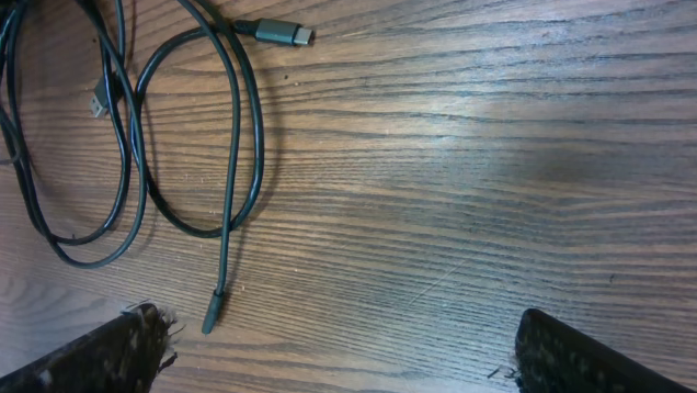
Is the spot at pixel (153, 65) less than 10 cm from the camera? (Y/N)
N
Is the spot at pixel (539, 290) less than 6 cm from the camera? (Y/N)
N
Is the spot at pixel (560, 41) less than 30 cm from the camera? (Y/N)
Y
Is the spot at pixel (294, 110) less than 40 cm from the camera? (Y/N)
Y
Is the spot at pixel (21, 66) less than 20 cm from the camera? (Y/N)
N
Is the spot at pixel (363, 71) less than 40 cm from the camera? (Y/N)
Y
